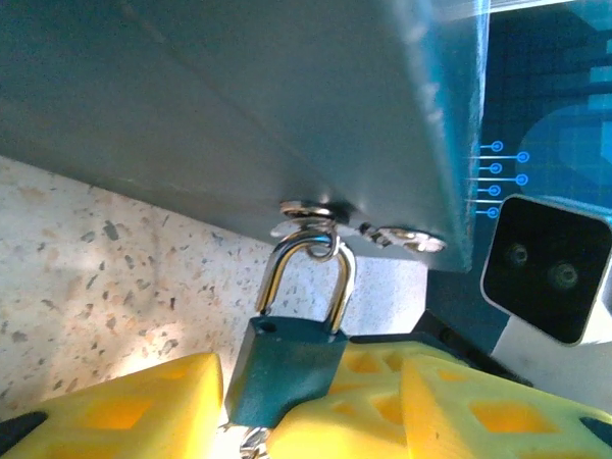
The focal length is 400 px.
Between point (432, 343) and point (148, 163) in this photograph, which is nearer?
point (148, 163)

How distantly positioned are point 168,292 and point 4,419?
0.045 metres

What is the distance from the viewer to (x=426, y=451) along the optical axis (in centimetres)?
7.5

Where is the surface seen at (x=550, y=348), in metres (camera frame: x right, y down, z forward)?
(0.087, 0.042, 0.140)

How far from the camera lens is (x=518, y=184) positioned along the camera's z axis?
0.637 metres

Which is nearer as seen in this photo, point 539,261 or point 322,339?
point 322,339

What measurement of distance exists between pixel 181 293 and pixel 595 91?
0.722 metres

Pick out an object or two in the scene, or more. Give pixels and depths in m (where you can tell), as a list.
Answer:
- tin (234, 96)
- key (248, 451)
- padlock (285, 376): 0.091 m

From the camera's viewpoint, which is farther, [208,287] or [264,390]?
[208,287]

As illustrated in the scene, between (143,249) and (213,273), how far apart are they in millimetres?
31

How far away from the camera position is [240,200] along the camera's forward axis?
0.300ft

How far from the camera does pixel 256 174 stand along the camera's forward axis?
0.073 m

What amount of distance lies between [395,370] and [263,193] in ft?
0.247

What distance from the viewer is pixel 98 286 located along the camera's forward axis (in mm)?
89

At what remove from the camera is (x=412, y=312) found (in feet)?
1.655

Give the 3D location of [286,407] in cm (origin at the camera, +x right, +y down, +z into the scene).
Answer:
(-0.5, 4.2, 9.3)

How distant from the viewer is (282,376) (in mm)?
90

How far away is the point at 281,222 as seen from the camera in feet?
0.354
